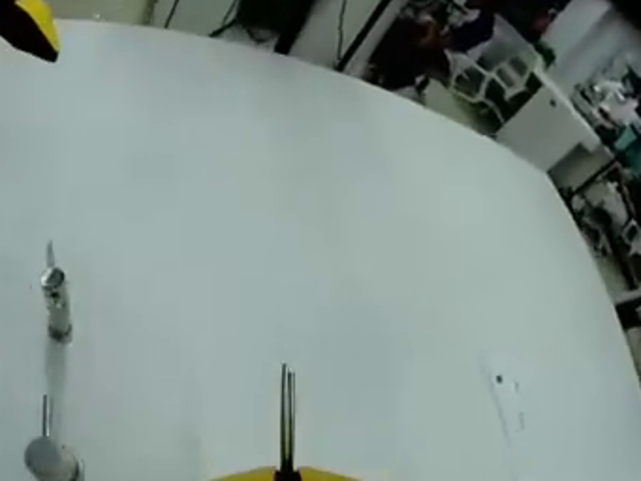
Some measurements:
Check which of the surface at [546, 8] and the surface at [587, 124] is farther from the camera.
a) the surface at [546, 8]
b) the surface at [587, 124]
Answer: a) the surface at [546, 8]
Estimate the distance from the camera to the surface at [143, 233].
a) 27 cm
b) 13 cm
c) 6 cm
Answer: a) 27 cm
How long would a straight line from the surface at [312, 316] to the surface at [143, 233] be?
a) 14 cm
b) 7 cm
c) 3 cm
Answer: a) 14 cm
